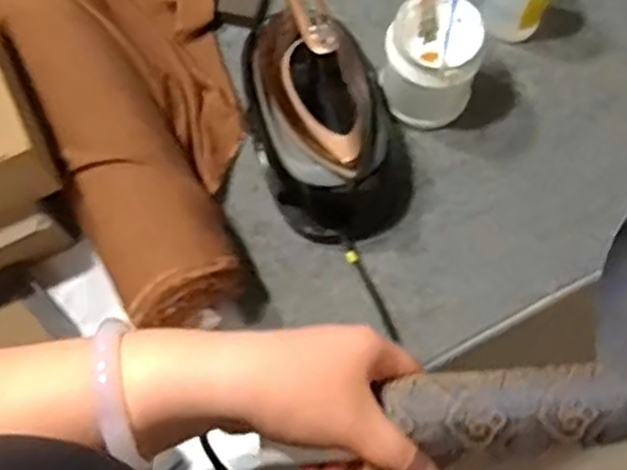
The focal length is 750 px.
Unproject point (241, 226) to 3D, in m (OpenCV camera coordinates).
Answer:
(-0.084, -0.011, 0.909)

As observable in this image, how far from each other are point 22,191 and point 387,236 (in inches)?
15.87

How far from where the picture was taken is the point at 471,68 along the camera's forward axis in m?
0.83

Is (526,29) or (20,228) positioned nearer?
(20,228)

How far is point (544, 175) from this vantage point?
0.92m

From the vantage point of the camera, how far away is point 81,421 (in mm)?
373

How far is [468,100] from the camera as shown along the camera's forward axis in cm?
92.7

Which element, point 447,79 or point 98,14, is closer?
point 447,79

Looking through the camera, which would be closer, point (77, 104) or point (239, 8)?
point (77, 104)

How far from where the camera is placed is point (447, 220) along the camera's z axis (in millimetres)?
906

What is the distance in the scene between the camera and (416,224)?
2.974 ft

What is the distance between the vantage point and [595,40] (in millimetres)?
1005

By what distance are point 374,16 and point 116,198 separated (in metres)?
0.43

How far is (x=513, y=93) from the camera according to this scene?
0.96 m

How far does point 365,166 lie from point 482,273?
7.85 inches

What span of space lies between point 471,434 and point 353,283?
466mm

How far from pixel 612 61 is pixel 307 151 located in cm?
48.0

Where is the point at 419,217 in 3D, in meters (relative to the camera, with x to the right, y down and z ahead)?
(0.131, -0.023, 0.910)

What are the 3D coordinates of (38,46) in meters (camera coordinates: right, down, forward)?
(-0.305, -0.211, 0.850)

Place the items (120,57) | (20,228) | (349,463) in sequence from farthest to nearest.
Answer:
(120,57) > (20,228) > (349,463)

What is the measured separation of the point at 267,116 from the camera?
85.0cm

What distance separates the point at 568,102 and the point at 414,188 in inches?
9.54

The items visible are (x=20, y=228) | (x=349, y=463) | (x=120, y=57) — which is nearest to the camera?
(x=349, y=463)
